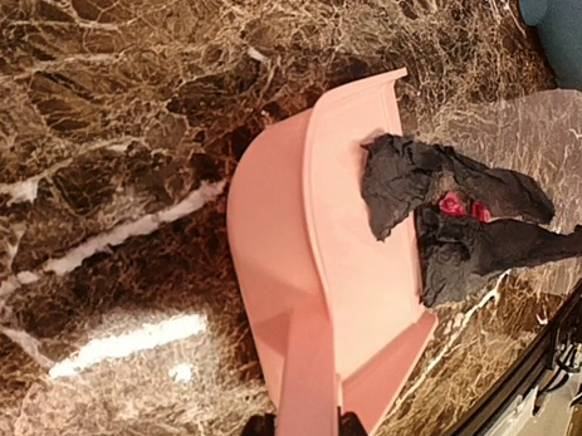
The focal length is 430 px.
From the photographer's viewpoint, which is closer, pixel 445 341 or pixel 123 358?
pixel 123 358

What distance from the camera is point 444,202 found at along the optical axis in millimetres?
228

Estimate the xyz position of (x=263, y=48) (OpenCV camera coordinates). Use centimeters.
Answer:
(-1.0, -6.4, 15.4)

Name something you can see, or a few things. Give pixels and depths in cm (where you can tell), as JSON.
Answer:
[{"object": "marble-pattern bench", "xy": [91, 151], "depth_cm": 11.9}, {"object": "pink plastic dustpan", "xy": [328, 253]}]

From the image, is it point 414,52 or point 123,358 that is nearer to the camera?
point 123,358

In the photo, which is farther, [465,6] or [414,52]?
[465,6]

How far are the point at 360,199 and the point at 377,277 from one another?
0.040m

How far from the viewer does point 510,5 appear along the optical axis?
11.86 inches

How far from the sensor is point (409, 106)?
215 millimetres

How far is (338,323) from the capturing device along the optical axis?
0.611 ft

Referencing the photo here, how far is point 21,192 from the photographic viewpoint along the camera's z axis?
0.107m

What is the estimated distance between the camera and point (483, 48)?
0.267m

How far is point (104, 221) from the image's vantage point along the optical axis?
0.408ft

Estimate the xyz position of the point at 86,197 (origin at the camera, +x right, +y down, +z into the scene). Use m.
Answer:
(-0.061, -0.006, 0.120)

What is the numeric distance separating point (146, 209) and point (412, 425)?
0.741 feet

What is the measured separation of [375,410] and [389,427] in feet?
0.244

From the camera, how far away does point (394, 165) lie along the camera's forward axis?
0.192 metres
